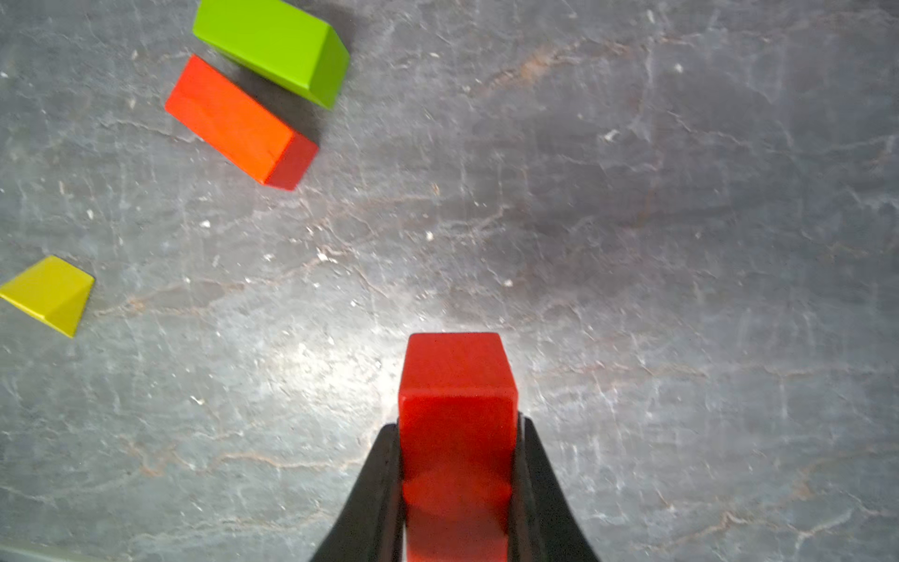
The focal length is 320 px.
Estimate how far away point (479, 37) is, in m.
0.174
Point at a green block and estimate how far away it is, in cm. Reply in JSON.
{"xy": [291, 48], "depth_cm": 14.9}
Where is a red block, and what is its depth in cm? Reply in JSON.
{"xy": [457, 385], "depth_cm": 7.6}
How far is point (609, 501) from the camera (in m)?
0.197
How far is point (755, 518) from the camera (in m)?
0.196
